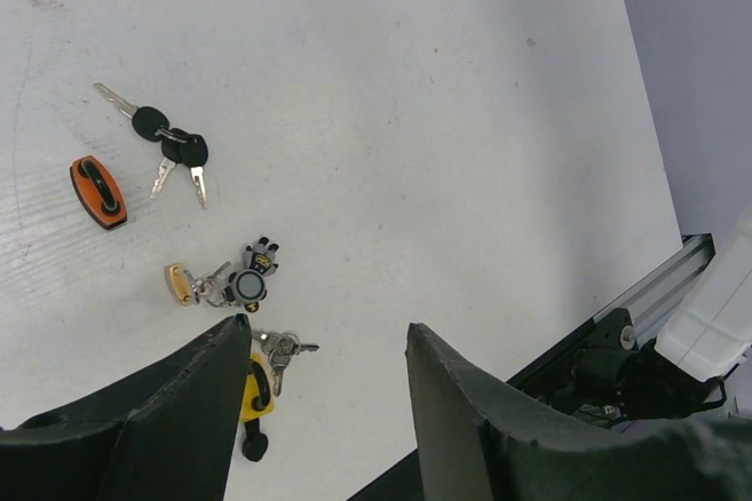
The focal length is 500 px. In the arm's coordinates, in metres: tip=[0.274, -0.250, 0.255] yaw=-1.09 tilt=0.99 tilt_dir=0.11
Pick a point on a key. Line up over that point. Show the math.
Key: pixel (148, 121)
Going straight down, the gripper lands at: (182, 299)
Error right in the image ≈ -0.024 m
Error up in the image ≈ 0.125 m
Image right, in the arm's axes = (cos(yaw), sin(yaw)) = (cos(-1.09), sin(-1.09)) = (0.462, -0.887)
Image up, in the arm's axes = (-sin(yaw), cos(yaw)) = (0.887, 0.462)
Move = error right · image right + error up · image up = -0.024 · (0.462, -0.887) + 0.125 · (0.887, 0.462) = (0.100, 0.079) m
Target = tip + move = (0.274, -0.250) + (0.100, 0.079) = (0.374, -0.171) m
Distance to move = √(0.100² + 0.079²) = 0.127 m
Already lined up (within 0.02 m)? 0.127 ≥ 0.02, so no
